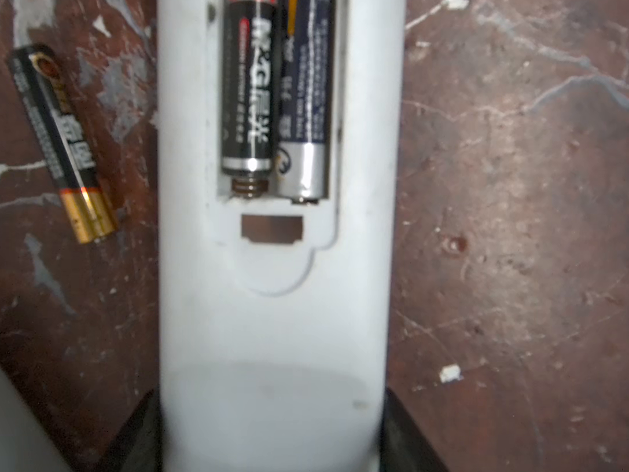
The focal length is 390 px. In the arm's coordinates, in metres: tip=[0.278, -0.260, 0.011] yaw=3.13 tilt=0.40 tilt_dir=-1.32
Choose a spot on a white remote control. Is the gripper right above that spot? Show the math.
White remote control: at (278, 324)
Going straight down, the gripper lands at: (268, 415)
Error right in the picture ≈ 0.004 m
Error up in the picture ≈ 0.028 m
Picture right, in the arm's axes = (cos(yaw), sin(yaw)) = (cos(3.13), sin(3.13)) = (-1.000, 0.012)
Picture up, in the arm's axes = (-sin(yaw), cos(yaw)) = (-0.012, -1.000)
Move = error right × picture right + error up × picture up = 0.004 × (-1.000, 0.012) + 0.028 × (-0.012, -1.000) = (-0.004, -0.028) m
Goal = tip + move = (0.278, -0.260) + (-0.004, -0.028) = (0.274, -0.288) m
Length of the move = √((-0.004)² + (-0.028)²) = 0.028 m
Lined up (within 0.02 m)? 0.028 ≥ 0.02, so no
